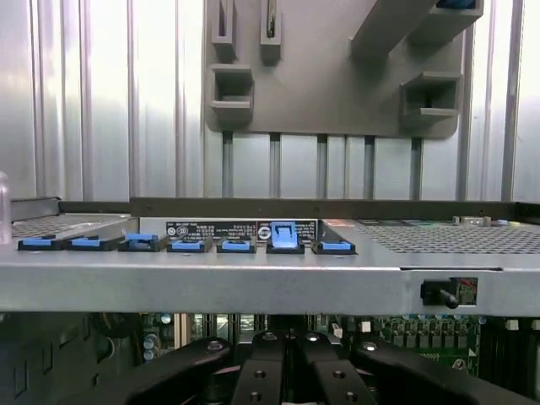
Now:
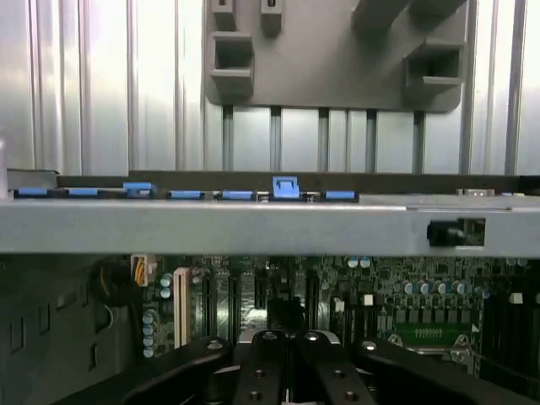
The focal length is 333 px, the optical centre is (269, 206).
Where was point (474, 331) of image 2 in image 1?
[471, 355]
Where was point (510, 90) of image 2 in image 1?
[507, 113]
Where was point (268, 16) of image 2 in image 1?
[267, 46]
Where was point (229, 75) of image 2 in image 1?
[229, 107]
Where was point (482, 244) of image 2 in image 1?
[474, 302]
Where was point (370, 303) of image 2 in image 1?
[368, 330]
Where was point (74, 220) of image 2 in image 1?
[78, 280]
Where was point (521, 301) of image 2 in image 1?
[517, 328]
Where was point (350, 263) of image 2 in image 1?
hidden
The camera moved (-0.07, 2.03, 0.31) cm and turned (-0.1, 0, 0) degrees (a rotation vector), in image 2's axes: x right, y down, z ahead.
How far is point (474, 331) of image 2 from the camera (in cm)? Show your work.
Match in image 1: (471, 355)
Lens distortion: small
Without the rotation = (471, 355) rotated by (0.1, 0, 0) degrees = (471, 354)
Parallax in y = 354 - 331 = 23 px
Pixels from centre = 354 - 206 = 148 px
Depth = (focal length * move down - pixels from centre * move ahead) / parallax = (333 * 2.03 - 148 * 0.31) / 23 = (675.99 - 45.88) / 23 = 630.11 / 23 = 27.4 cm
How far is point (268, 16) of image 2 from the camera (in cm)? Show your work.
Match in image 1: (267, 46)
Lens distortion: small
Without the rotation = (267, 46) rotated by (0.1, 0, 0) degrees = (267, 45)
Parallax in y = 45 - 16 = 29 px
Pixels from centre = 45 - 206 = -161 px
Depth = (focal length * move down - pixels from centre * move ahead) / parallax = (333 * 2.03 - (-161) * 0.31) / 29 = (675.99 - (-49.91)) / 29 = 725.9 / 29 = 25.0 cm
